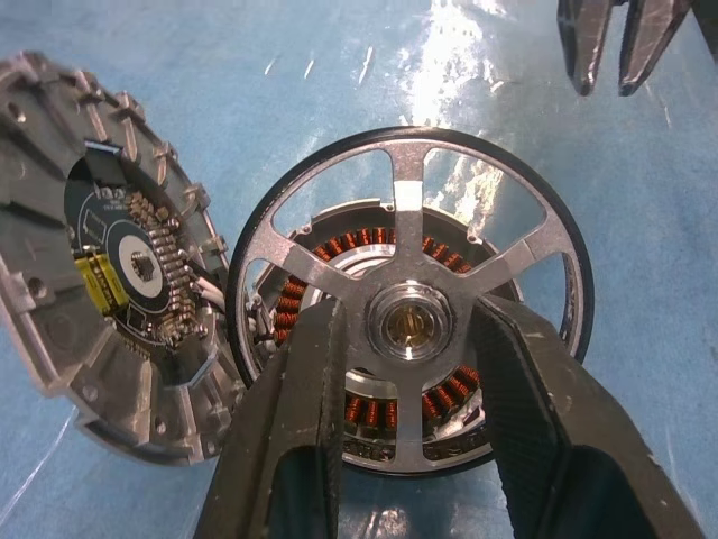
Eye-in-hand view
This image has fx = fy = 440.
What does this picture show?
It shows an opened-up motor with a spoked wheel, copper coils and a metal housing on a blue surface, with gripper fingers in front.
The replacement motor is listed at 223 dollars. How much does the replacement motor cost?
223 dollars
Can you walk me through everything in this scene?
A dark two-fingered gripper reaches in from the bottom toward a spoked metal wheel with a black rim, which sits over a ring of copper windings. To the left, a grey metal housing leans at an angle with a circuit board and a yellow component inside it. It all rests on a scuffed, shiny blue surface, and two dark pointed tips poke in at the top right.
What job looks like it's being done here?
A gripper seems to be taking apart or putting together an electric motor.
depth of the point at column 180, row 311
approx. 11.5 centimeters
